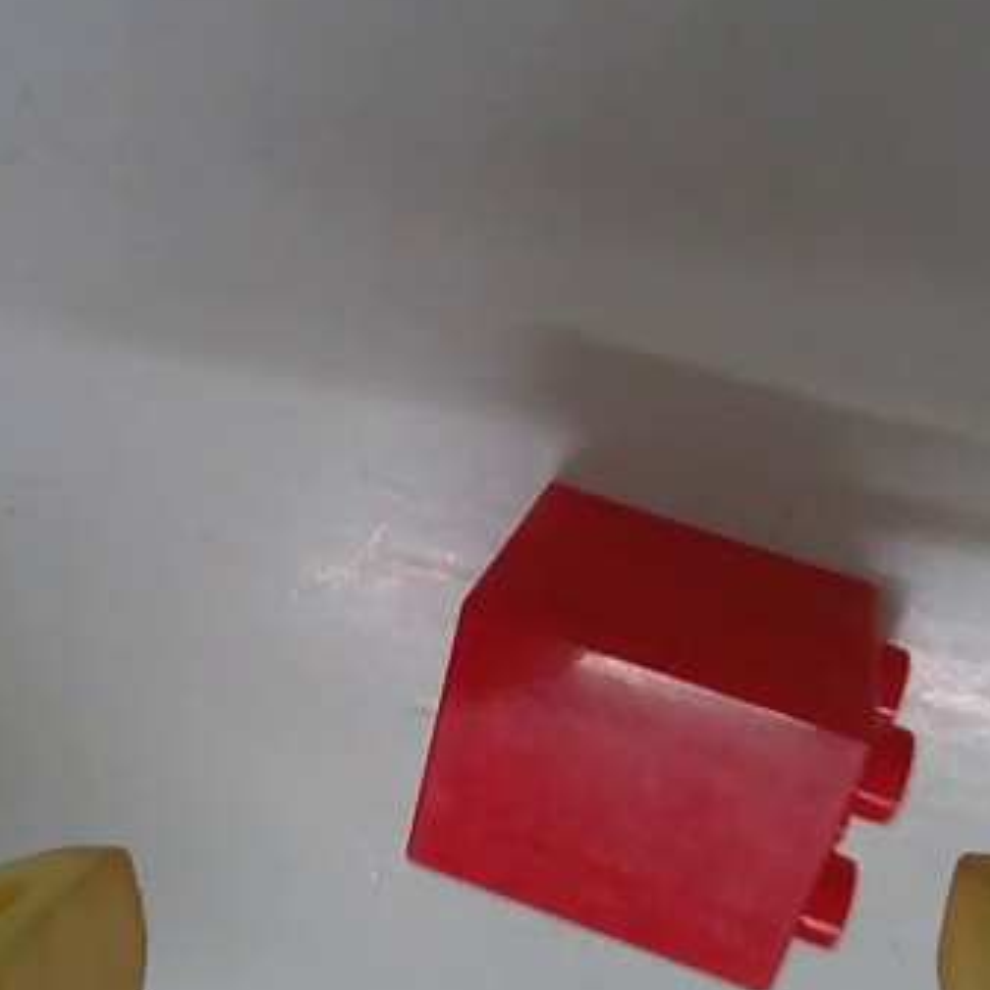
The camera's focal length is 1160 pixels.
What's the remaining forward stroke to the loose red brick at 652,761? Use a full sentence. In the gripper's forward direction, the gap from the tips to the loose red brick at 652,761 measures 1.5 centimeters.
